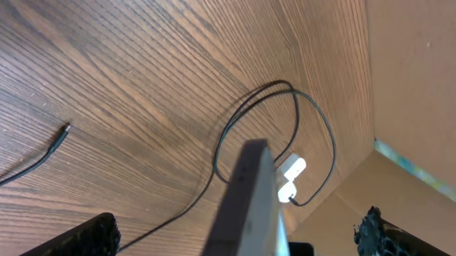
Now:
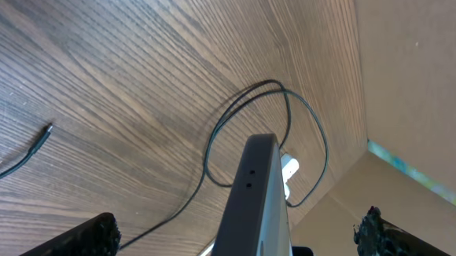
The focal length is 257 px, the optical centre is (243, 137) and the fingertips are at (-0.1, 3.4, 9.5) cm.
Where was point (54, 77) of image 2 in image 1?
[73, 79]
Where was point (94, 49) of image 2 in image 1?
[111, 52]
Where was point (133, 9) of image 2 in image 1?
[148, 12]
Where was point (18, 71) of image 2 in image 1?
[39, 73]
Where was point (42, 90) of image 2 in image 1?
[61, 91]
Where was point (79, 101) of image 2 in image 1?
[95, 102]
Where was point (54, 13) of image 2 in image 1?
[74, 17]
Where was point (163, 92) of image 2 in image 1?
[175, 92]
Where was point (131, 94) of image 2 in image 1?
[145, 95]
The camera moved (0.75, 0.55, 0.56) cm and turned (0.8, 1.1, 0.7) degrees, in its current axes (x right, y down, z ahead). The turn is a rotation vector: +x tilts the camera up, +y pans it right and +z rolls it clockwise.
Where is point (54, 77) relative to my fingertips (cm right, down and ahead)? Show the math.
Same point in image 1: (73, 79)
Lens distortion: small
Corrected for the turn = (73, 79) rotated by (-0.8, -1.1, -0.7) degrees = (66, 84)
Disparity in x = 66 - 54 = 12 px
Pixels from centre = 66 - 243 = -177 px
Depth = (focal length * move right - pixels from centre * move ahead) / disparity = (257 * 0.75 - (-177) * 0.56) / 12 = (192.75 - (-99.12)) / 12 = 291.87 / 12 = 24.3 cm
Right of the camera ~ -18.1 cm
Down from the camera ~ -5.8 cm
Offset = (right, down, depth) - fingertips = (-18.1, -5.8, 24.3) - (-0.1, 3.4, 9.5) = (-18.0, -9.2, 14.8) cm
Is that point where the fingertips would close? no
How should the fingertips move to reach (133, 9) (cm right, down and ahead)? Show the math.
Same point in image 1: (148, 12)
Lens distortion: small
Corrected for the turn = (148, 12) rotated by (-0.8, -1.1, -0.7) degrees = (142, 17)
Disparity in x = 142 - 133 = 9 px, too small to triangulate
Depth by eye ~ 25.4 cm
Right of the camera ~ -11.0 cm
Down from the camera ~ -12.9 cm
Offset = (right, down, depth) - fingertips = (-11.0, -12.9, 25.4) - (-0.1, 3.4, 9.5) = (-10.9, -16.3, 15.9) cm
Is that point where the fingertips would close? no
